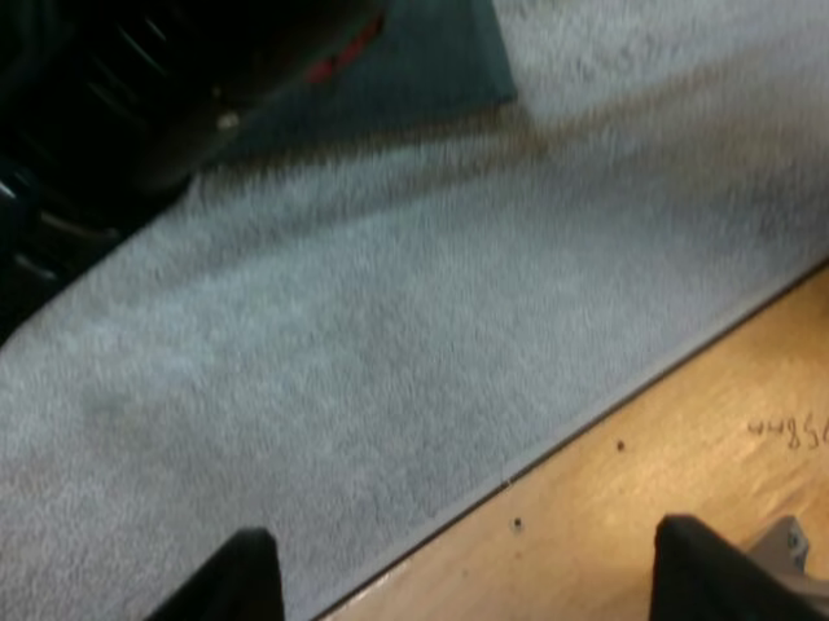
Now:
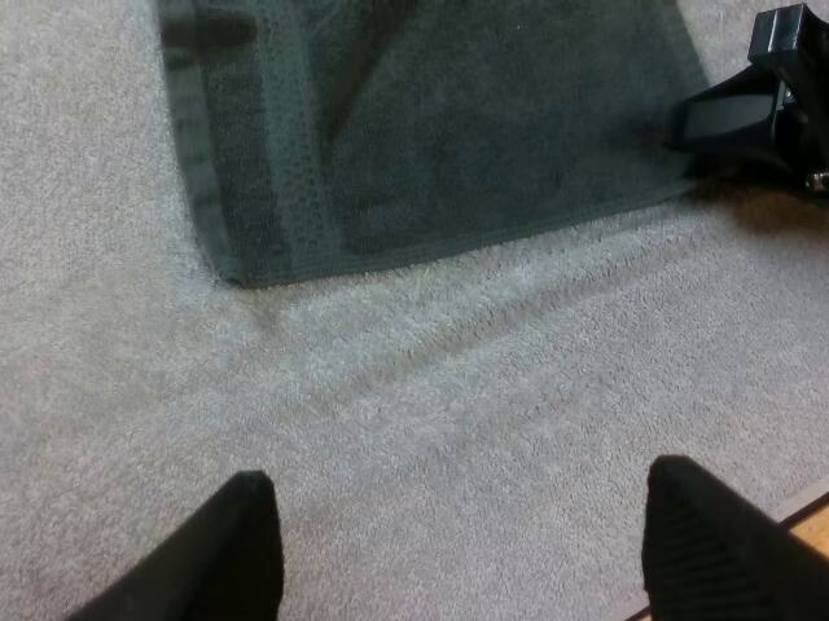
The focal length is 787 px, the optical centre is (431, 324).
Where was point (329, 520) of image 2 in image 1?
[54, 473]
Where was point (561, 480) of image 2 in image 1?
[337, 410]
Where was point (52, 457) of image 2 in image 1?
out of view
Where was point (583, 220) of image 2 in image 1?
[363, 118]
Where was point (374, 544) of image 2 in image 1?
[115, 496]
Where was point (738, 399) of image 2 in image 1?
[520, 317]
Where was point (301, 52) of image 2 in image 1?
out of view
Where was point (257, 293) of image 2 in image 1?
out of view
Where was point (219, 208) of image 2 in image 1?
out of view
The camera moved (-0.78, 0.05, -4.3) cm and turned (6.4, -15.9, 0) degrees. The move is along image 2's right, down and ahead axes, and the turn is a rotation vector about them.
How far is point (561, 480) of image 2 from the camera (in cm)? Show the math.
In image 1: (337, 410)
Lens distortion: small
With the camera's turn undone = (337, 410) rotated by (-6.4, 15.9, 0) degrees = (557, 502)
Shift in y = 502 - 480 = 22 px
Pixels from centre = 502 - 324 = 178 px
Depth = (focal length × move down - pixels from centre × move ahead) / shift = (787 × 0.05 - 178 × (-4.3)) / 22 = (39.35 - (-765.4)) / 22 = 804.75 / 22 = 36.6 cm
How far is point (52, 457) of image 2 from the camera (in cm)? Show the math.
In image 1: out of view, so can't triangulate
Depth ≈ 33.9 cm
